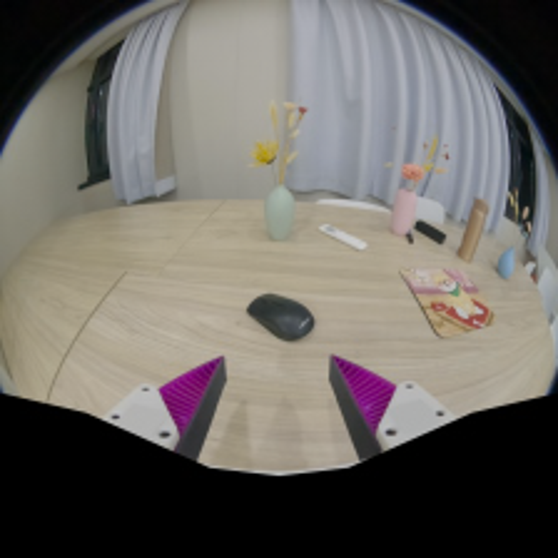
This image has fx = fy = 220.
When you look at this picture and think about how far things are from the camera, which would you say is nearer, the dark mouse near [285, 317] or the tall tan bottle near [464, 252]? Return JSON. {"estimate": "dark mouse"}
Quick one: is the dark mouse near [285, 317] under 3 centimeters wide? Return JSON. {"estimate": false}
